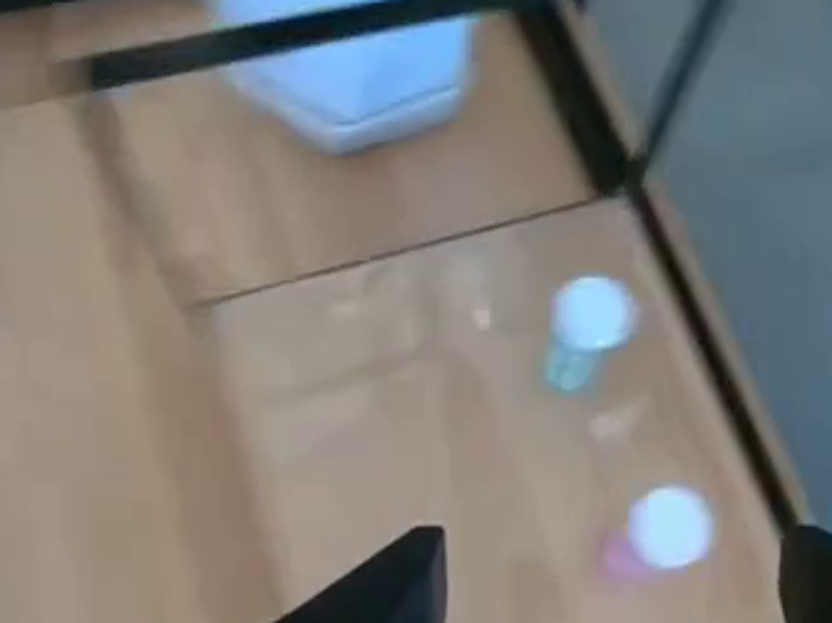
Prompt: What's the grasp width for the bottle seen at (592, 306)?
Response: 2.7 cm

